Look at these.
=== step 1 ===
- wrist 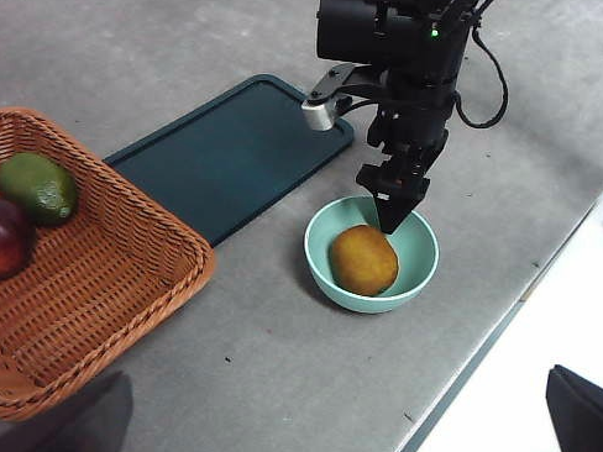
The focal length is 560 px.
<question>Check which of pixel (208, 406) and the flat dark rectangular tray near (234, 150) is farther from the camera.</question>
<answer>the flat dark rectangular tray near (234, 150)</answer>
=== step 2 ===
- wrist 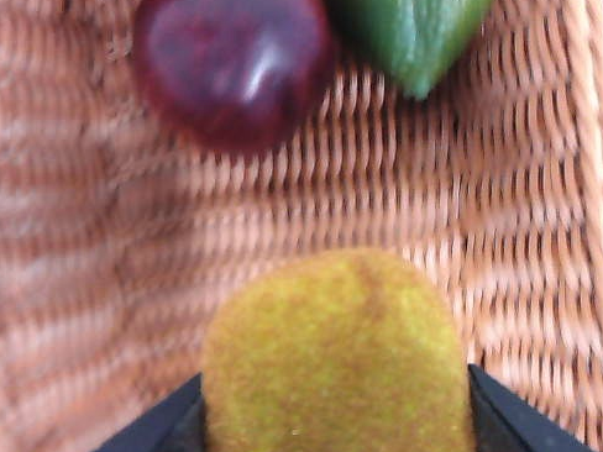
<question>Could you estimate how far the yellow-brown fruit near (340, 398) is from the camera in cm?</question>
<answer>10.0cm</answer>
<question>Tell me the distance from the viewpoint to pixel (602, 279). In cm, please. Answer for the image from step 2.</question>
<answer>15.3cm</answer>
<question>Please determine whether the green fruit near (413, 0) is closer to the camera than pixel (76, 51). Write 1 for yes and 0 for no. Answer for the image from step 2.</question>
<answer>1</answer>
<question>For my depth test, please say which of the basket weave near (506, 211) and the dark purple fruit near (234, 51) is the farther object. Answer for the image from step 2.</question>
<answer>the basket weave</answer>
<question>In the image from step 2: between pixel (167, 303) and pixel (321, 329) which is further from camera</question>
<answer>pixel (167, 303)</answer>
